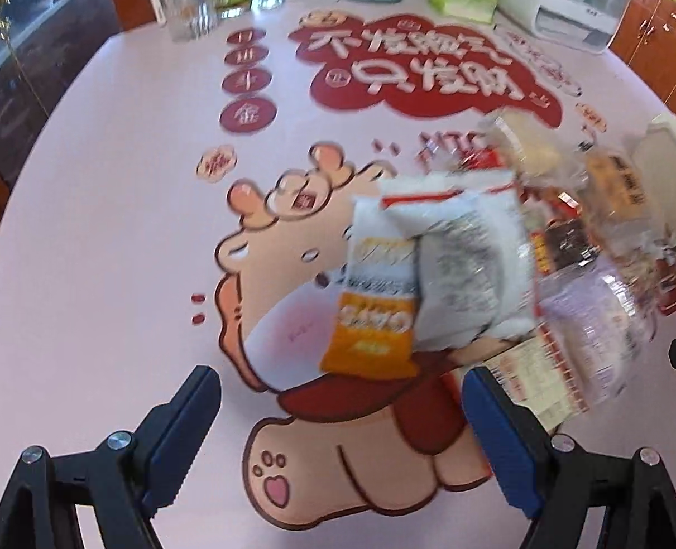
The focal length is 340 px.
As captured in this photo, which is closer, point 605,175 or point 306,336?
point 306,336

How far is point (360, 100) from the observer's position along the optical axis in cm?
30.5

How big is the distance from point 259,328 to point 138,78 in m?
0.39

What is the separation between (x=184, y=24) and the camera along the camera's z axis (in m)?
0.39

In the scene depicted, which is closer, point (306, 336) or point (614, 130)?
point (306, 336)

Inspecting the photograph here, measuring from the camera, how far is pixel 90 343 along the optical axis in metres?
0.19

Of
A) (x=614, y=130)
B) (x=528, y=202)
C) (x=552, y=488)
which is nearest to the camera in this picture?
(x=552, y=488)

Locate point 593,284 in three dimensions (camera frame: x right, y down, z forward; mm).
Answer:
(165, 6, 177)

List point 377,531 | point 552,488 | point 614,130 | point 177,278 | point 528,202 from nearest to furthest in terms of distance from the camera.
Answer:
point 552,488, point 377,531, point 177,278, point 528,202, point 614,130

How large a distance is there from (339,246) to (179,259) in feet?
0.37

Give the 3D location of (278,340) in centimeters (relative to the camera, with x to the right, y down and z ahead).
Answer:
(-3.5, 4.0, 20.1)

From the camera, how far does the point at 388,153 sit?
10.71 inches

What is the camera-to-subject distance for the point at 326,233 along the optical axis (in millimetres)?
235

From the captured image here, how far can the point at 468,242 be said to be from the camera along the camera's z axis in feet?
0.55

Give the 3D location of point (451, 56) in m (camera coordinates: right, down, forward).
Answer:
(0.147, -0.285, 0.365)

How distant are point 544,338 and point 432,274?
0.09 meters

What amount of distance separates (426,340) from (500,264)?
0.06m

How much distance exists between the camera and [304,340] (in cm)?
20.2

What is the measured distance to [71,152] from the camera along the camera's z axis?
0.28 meters

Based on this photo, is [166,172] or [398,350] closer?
[398,350]

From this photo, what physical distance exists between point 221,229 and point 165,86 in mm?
247

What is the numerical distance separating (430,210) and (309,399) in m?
0.12

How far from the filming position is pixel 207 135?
0.28m
